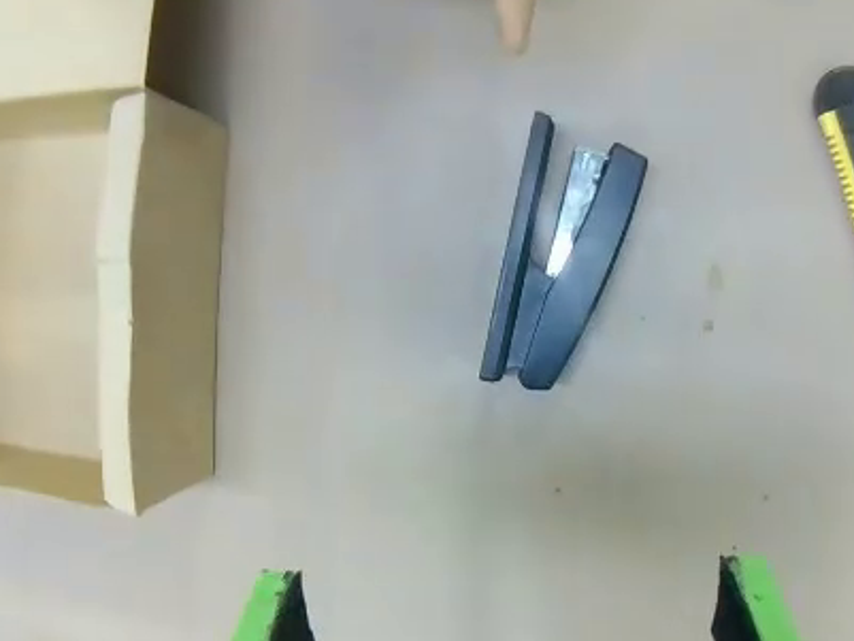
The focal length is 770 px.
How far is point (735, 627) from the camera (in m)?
0.124
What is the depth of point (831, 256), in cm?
34.0
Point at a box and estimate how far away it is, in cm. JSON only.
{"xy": [158, 305], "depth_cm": 31.8}
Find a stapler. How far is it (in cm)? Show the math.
Pixel: (559, 252)
Endpoints: (528, 389), (588, 149)
Size in the image = sqrt((588 - 528)**2 + (389 - 149)**2) = 247 px
Physical size ~ 10.9 cm
Distance from the camera = focal length * physical size / size in the image = 770 * 10.9 / 247 = 34.0 cm
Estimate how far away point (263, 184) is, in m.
0.367
